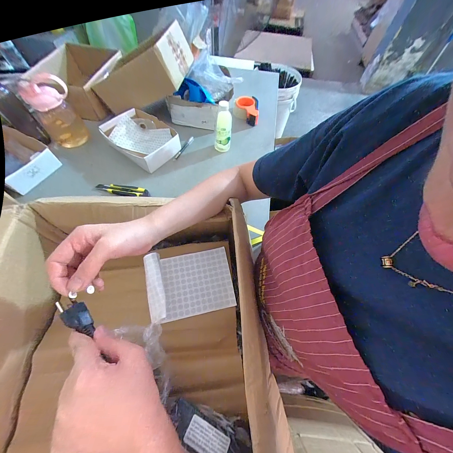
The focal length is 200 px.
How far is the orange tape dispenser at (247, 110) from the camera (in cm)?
83.5
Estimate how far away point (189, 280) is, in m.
0.364
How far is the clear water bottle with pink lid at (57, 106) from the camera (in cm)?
66.7
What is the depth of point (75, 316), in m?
0.241
